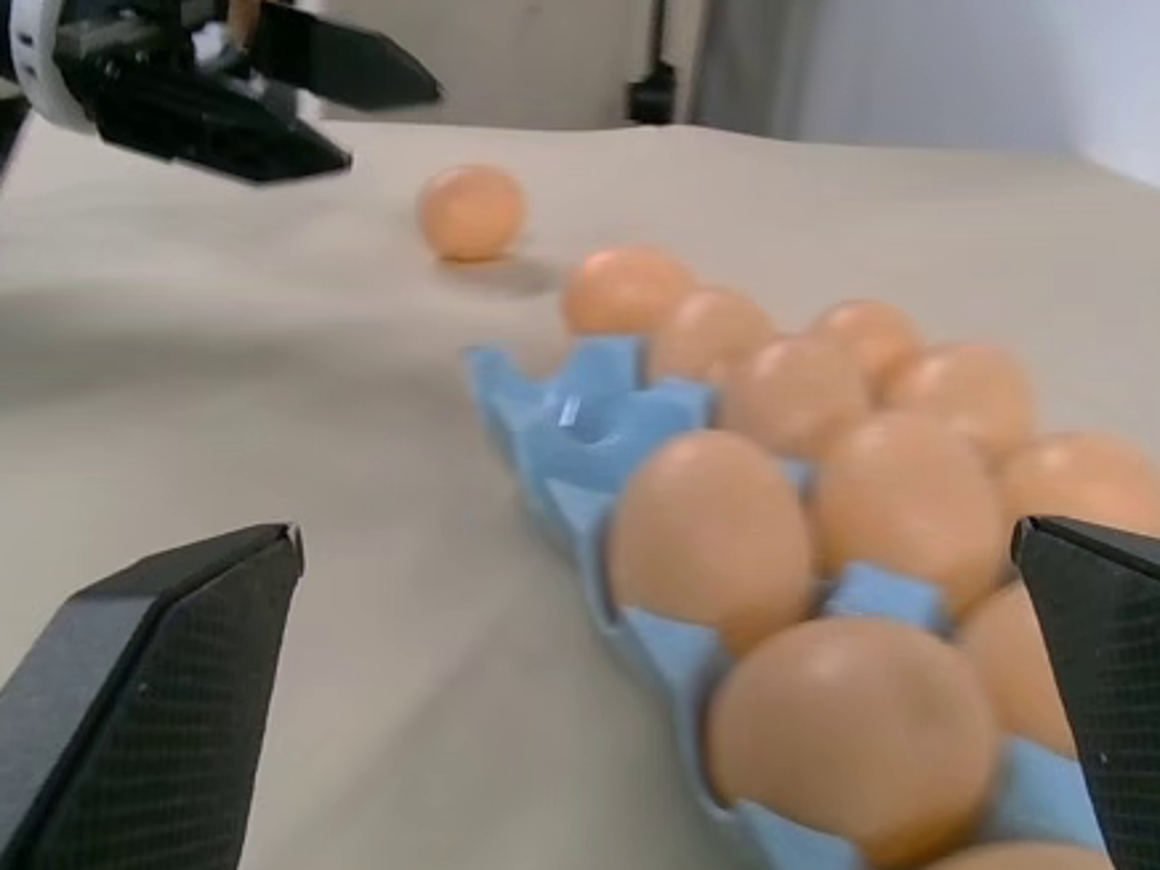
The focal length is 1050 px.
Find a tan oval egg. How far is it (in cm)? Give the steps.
Pixel: (855, 725)
Edge pixels: (726, 676), (990, 785)
Span in the image = sqrt((990 - 726)^2 + (785 - 676)^2) = 286 px
True span: about 4.4 cm
Depth = focal length * true span / span in the image = 1050 * 4.4 / 286 = 16.2 cm
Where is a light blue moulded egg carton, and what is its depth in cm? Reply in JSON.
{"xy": [594, 435], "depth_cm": 28.2}
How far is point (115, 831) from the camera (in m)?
0.064
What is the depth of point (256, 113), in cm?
31.7
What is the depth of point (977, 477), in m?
0.222
